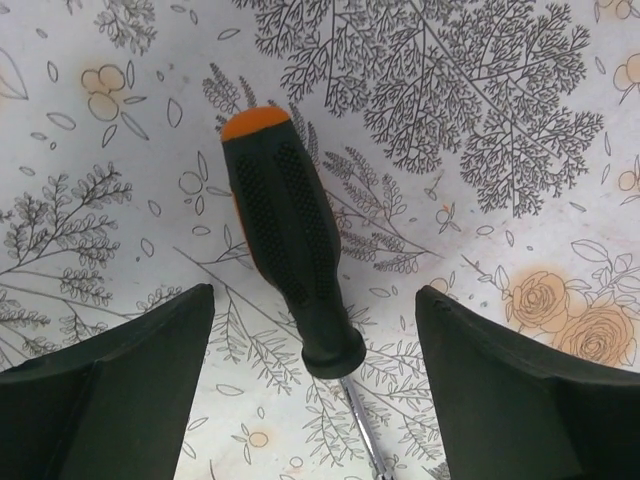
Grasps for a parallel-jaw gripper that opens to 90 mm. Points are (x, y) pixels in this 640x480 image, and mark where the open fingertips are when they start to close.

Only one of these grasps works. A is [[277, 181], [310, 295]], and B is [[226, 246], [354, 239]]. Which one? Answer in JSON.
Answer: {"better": "B", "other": "too_narrow"}

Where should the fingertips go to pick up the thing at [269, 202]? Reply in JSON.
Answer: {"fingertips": [[228, 267], [364, 221]]}

